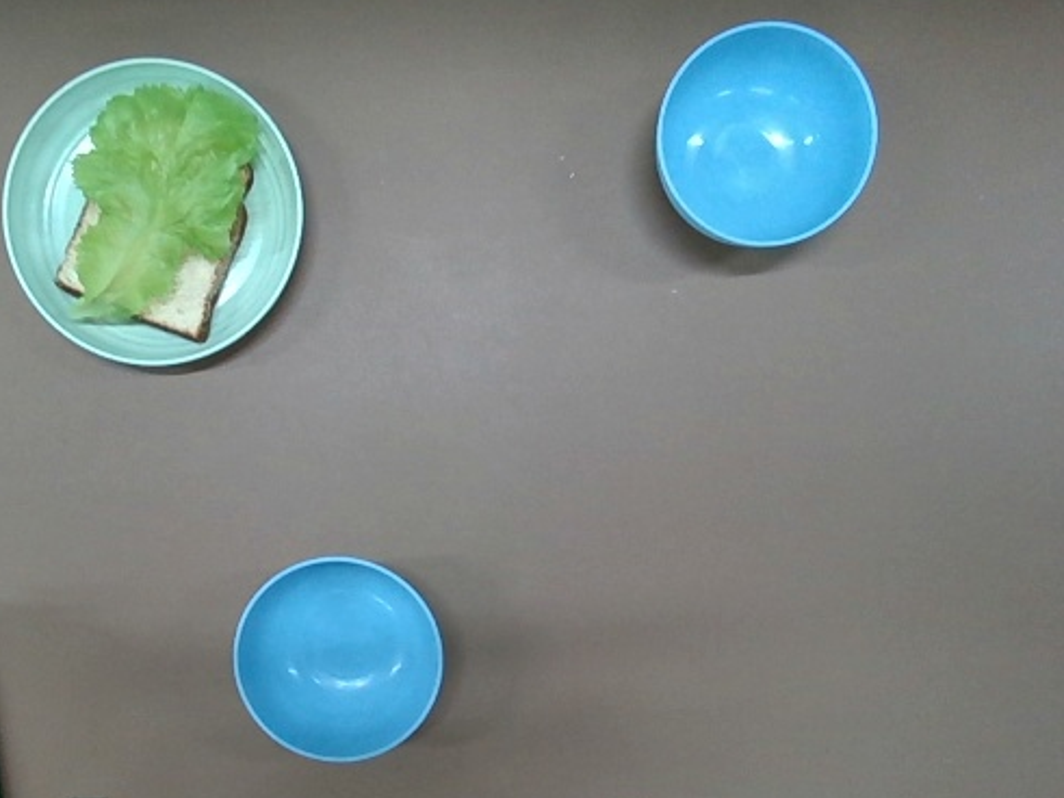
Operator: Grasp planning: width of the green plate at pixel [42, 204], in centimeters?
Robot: 19.8 cm.
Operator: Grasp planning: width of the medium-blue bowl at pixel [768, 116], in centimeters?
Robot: 13.1 cm.
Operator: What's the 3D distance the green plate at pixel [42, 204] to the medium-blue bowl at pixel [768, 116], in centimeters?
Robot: 48.5 cm.
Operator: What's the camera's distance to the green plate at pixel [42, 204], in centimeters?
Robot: 55.9 cm.
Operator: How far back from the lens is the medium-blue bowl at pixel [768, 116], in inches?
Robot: 21.5 in.
